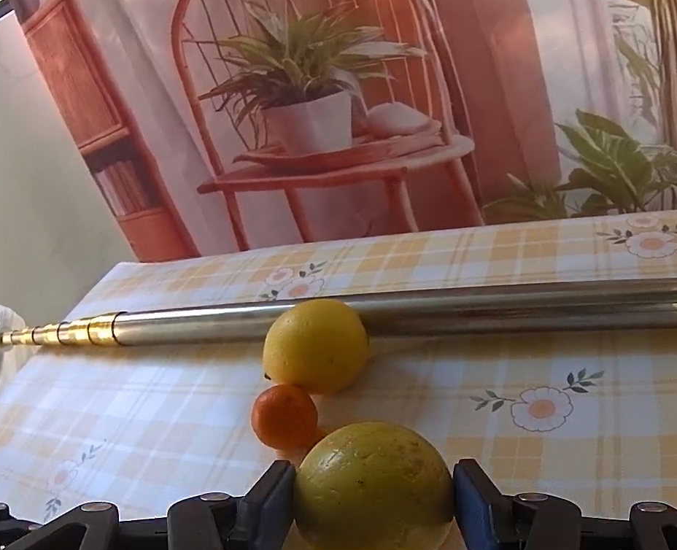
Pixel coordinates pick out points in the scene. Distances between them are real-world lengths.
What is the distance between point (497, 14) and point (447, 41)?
73 mm

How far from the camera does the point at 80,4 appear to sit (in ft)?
2.493

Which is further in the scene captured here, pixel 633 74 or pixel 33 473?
pixel 633 74

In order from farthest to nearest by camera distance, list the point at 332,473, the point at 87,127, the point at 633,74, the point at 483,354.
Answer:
the point at 87,127 → the point at 633,74 → the point at 483,354 → the point at 332,473

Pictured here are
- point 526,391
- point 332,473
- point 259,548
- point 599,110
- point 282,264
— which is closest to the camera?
point 259,548

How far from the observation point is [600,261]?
0.336 meters

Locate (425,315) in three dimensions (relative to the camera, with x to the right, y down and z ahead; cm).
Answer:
(5.1, 2.3, 31.7)

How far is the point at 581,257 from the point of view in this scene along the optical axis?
348 mm

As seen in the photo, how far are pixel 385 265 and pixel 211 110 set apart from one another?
0.520 meters

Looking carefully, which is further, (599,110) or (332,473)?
(599,110)

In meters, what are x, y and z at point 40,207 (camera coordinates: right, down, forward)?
(-0.732, -0.185, 1.196)

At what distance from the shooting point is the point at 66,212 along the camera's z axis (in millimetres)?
1224

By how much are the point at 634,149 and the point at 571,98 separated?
0.100 m

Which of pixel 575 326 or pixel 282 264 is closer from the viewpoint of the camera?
pixel 575 326

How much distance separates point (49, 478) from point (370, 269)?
29.4cm

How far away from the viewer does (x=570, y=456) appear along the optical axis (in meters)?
0.222

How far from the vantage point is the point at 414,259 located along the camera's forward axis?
0.418m

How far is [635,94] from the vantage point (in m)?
0.551

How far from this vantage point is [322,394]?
31.9cm

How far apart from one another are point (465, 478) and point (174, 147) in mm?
864

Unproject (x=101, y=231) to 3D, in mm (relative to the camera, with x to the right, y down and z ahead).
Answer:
(-587, -120, 1266)

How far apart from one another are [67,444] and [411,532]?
1.134ft

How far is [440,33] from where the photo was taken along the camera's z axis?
61.7cm
